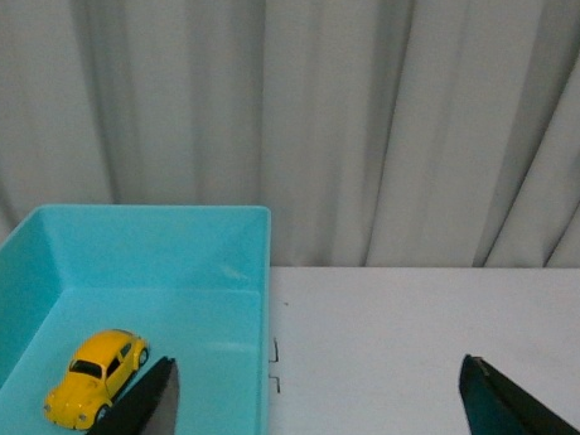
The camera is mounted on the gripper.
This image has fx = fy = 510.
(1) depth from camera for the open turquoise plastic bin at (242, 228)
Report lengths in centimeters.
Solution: 51.8
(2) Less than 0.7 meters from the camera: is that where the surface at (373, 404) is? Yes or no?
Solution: yes
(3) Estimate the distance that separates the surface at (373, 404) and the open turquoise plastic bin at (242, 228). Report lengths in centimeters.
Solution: 21.3
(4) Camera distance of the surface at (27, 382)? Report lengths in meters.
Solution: 0.418
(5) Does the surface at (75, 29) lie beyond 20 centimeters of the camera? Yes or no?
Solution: yes
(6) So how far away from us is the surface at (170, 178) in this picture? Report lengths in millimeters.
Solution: 543
